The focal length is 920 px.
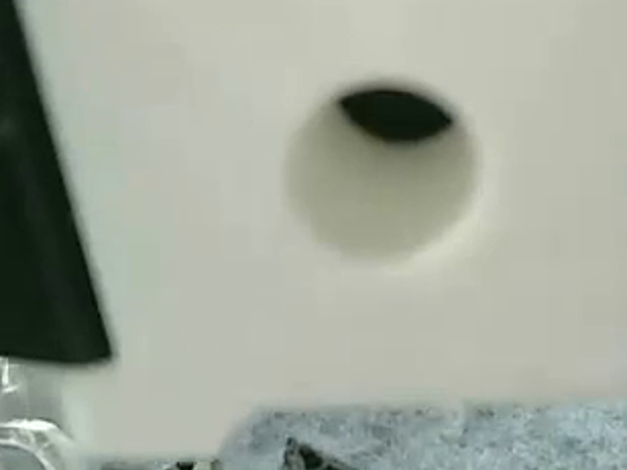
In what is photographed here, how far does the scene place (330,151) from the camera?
0.168 ft

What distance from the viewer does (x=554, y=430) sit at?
0.273 m

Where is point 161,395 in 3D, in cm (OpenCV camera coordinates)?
(-1.0, 1.0, 5.9)

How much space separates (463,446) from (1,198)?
231 mm

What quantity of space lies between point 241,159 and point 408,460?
22.4cm

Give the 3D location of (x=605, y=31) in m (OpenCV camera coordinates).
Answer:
(0.014, -0.009, 0.045)

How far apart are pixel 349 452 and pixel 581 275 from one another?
22.1 cm

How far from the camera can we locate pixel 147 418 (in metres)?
0.059

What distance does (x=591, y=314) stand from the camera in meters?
0.052

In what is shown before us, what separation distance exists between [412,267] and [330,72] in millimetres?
12

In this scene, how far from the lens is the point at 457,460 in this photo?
0.262 m

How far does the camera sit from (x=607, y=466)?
26.1 cm

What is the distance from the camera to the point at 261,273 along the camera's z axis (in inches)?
2.11

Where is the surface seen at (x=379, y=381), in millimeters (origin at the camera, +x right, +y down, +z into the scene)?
(4, 9, 55)

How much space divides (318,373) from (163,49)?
0.069 feet

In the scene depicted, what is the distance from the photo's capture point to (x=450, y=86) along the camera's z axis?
1.87 inches

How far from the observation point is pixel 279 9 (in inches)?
1.84
